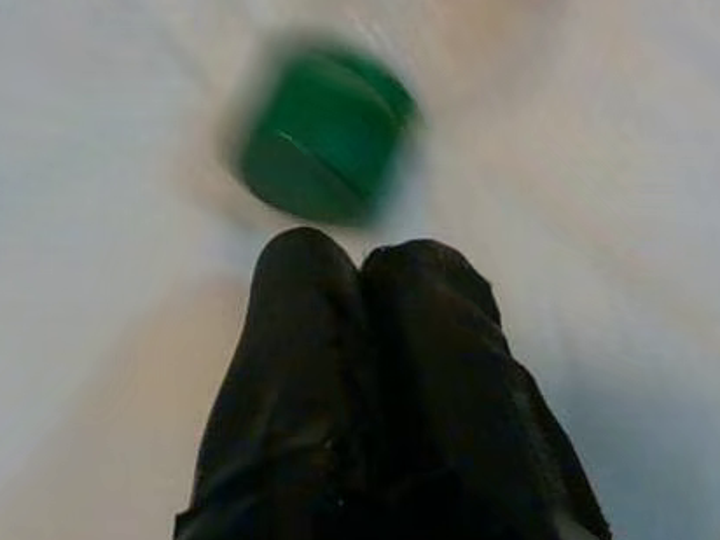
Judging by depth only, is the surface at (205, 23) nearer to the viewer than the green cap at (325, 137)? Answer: No.
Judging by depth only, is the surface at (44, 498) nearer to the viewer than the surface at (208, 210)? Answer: Yes.
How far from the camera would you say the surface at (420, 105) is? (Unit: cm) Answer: 14.0cm.
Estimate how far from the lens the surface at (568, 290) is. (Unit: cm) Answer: 12.8cm.
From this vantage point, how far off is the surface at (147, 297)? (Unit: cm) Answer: 12.1cm.
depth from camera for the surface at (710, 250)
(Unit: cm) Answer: 13.3cm.
